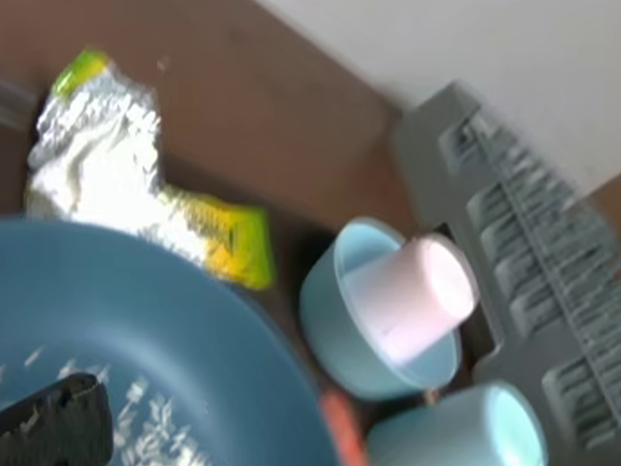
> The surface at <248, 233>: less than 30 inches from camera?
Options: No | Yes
Yes
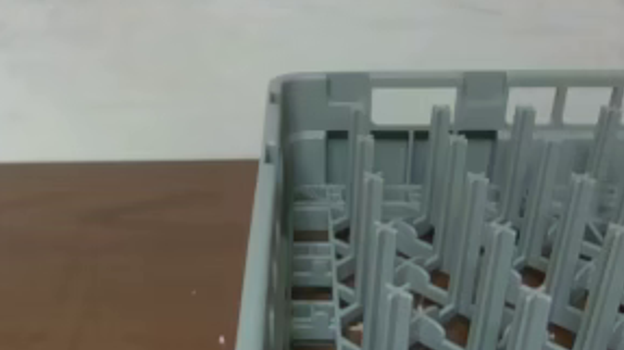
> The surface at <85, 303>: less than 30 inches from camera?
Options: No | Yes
Yes
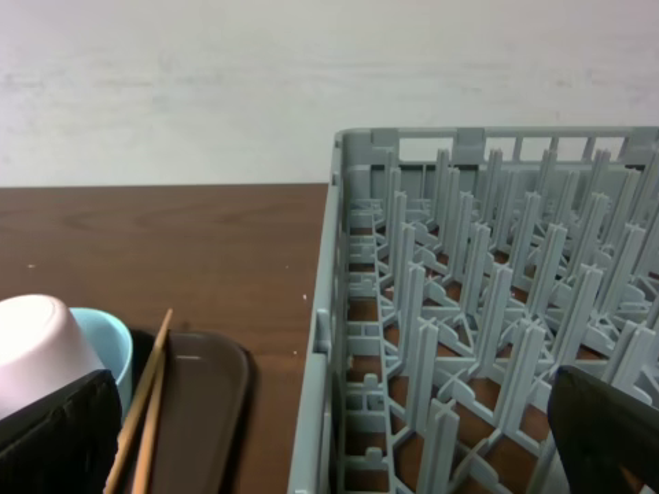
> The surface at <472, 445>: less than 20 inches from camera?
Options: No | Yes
Yes
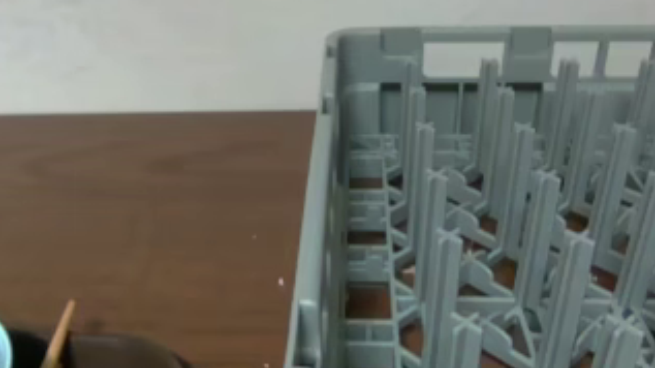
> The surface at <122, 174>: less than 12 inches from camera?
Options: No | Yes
No
